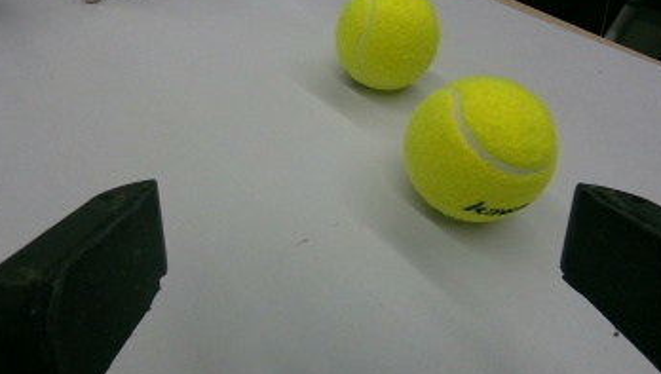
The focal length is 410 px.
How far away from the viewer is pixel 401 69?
9.64 inches

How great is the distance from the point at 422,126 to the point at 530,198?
0.177 feet

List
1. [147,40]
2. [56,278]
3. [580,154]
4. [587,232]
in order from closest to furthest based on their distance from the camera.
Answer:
[56,278] < [587,232] < [580,154] < [147,40]

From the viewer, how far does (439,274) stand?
18.0cm

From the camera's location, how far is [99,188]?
186 millimetres

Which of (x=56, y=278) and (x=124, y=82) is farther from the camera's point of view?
(x=124, y=82)

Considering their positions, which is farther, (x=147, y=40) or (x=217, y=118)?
(x=147, y=40)

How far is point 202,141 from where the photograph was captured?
0.712 feet

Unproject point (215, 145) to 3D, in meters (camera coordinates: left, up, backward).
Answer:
(0.061, 0.022, -0.217)

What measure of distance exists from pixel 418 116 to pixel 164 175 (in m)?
0.123

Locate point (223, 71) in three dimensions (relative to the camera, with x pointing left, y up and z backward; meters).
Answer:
(0.070, 0.076, -0.267)

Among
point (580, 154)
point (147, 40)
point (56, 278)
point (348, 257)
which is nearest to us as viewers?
point (56, 278)

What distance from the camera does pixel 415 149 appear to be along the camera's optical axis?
0.597 feet

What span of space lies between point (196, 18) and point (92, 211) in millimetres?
283

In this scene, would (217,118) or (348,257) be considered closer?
(348,257)

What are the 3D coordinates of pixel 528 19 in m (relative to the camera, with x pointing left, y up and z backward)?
(-0.201, 0.169, -0.410)

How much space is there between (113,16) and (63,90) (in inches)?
3.93

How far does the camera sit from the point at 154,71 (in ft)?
0.840

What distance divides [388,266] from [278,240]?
4.9cm

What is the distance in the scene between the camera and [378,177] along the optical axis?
217mm

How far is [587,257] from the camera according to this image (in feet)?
0.277

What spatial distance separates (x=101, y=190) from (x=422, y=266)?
147 mm

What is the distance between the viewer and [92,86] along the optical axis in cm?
23.7
